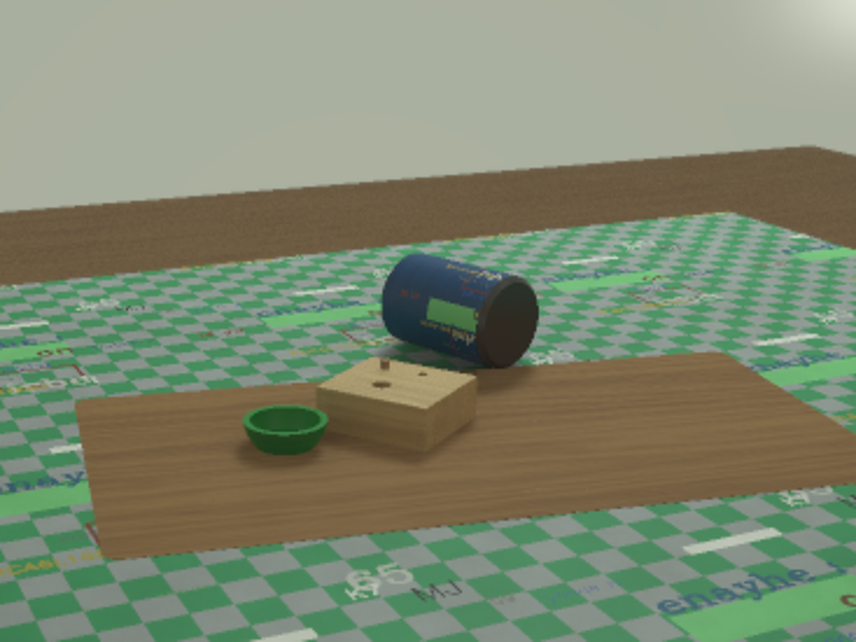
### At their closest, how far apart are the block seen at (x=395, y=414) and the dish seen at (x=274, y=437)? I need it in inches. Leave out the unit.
0.3

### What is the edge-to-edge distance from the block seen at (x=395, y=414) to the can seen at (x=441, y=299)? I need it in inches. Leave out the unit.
3.0

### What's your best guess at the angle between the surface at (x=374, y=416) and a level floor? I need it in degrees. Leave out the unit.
90

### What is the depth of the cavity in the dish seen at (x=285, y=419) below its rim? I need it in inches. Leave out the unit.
0.5

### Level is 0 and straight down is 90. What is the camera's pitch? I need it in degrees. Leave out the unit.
17

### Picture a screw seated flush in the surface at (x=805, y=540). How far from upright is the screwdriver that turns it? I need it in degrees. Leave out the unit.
0

